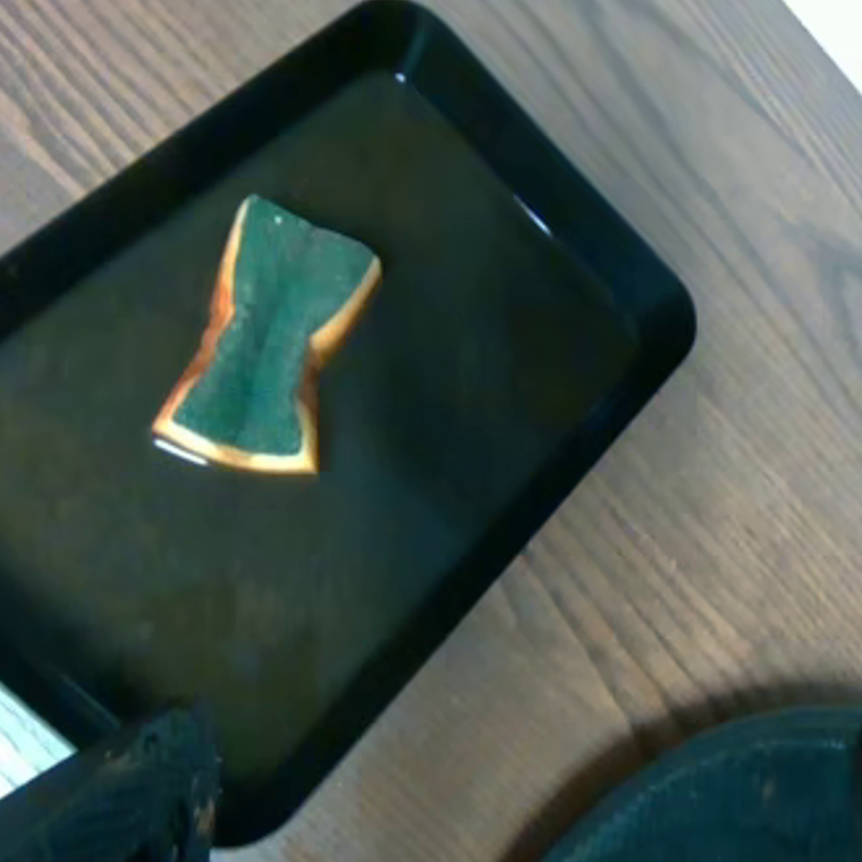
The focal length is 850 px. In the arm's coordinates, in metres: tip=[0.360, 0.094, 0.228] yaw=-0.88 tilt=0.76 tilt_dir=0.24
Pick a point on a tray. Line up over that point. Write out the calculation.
Tray: at (148, 582)
Spot straight below the gripper: (281, 658)
Error right in the picture ≈ -0.048 m
Error up in the picture ≈ 0.025 m
Picture right, in the arm's axes = (cos(yaw), sin(yaw)) = (cos(-0.88), sin(-0.88)) = (0.637, -0.771)
Picture up, in the arm's axes = (-sin(yaw), cos(yaw)) = (0.771, 0.637)
Move = error right × picture right + error up × picture up = -0.048 × (0.637, -0.771) + 0.025 × (0.771, 0.637) = (-0.011, 0.053) m
Goal = tip + move = (0.360, 0.094) + (-0.011, 0.053) = (0.349, 0.147) m
Distance to move = √((-0.011)² + 0.053²) = 0.054 m
Lined up already (within 0.02 m)? 0.054 ≥ 0.02, so no
